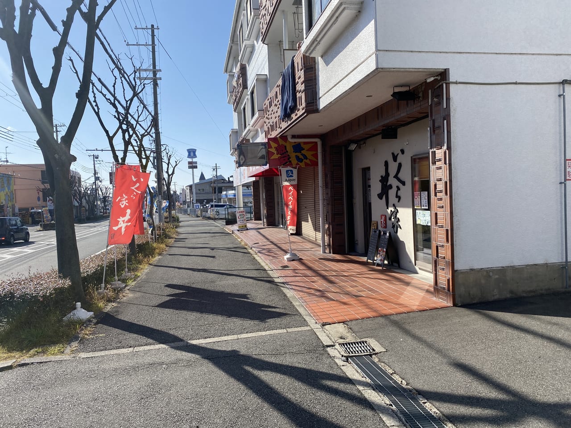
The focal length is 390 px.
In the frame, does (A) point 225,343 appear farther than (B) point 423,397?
Yes

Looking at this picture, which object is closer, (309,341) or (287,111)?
(309,341)

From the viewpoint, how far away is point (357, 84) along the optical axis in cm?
597

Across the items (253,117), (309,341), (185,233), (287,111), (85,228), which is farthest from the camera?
(85,228)

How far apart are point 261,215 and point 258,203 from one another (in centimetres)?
134

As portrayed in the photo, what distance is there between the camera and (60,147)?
21.9 ft

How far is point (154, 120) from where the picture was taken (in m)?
21.4

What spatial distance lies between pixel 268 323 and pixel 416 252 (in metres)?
3.80

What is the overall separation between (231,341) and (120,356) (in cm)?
134

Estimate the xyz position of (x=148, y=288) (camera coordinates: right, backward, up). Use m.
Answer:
(-2.97, -8.41, -1.61)

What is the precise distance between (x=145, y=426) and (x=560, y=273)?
6152 millimetres

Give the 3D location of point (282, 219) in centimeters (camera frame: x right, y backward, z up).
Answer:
(-18, -2041, -29)

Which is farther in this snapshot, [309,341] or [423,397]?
[309,341]

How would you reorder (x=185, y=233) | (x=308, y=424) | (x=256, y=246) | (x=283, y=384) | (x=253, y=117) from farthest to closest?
(x=185, y=233) > (x=253, y=117) > (x=256, y=246) > (x=283, y=384) > (x=308, y=424)

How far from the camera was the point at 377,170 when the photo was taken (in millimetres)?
9297

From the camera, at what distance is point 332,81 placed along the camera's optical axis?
6996mm

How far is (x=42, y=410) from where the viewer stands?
351 centimetres

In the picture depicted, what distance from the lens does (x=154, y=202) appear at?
20.3m

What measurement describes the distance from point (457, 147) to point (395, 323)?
2.68 metres

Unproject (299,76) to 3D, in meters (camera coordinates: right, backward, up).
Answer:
(0.31, -8.38, 2.97)

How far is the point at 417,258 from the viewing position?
7.91m

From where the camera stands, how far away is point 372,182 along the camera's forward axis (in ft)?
31.6

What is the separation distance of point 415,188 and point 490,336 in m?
3.71
